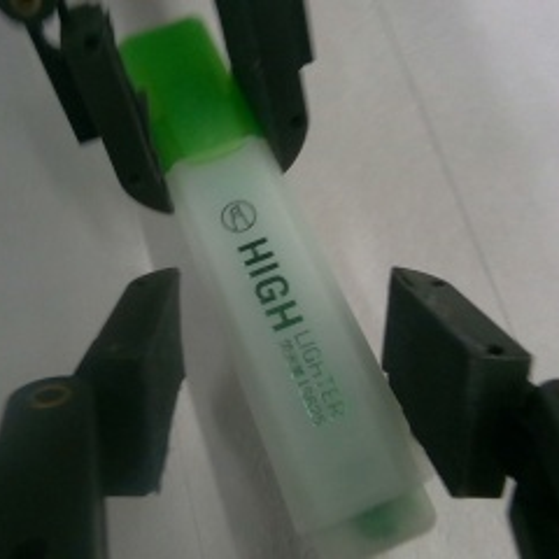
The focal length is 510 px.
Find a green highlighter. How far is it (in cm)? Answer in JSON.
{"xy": [341, 448], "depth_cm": 8.3}
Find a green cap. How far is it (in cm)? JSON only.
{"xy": [203, 122], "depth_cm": 11.3}
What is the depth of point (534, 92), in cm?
15.9
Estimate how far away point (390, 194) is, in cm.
14.6
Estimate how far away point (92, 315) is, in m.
0.130
